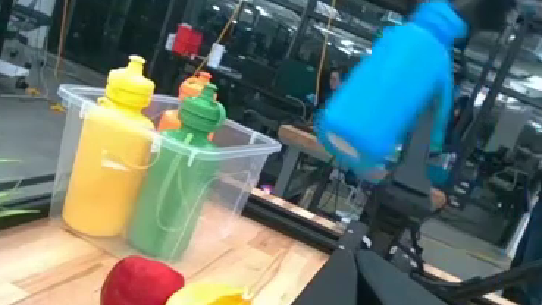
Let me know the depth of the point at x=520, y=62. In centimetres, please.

437.7 centimetres

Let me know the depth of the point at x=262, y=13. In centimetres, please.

475.6 centimetres

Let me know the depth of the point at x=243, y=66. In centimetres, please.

470.8 centimetres

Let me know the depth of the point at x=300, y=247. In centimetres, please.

75.0 centimetres

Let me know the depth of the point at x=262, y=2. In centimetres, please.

476.6 centimetres

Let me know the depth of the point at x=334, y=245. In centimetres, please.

76.8 centimetres

